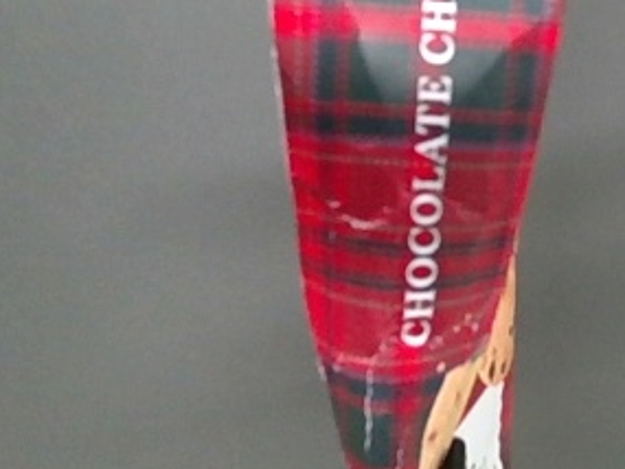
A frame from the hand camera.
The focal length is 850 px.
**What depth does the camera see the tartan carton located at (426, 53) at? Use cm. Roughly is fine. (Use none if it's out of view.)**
around 9 centimeters

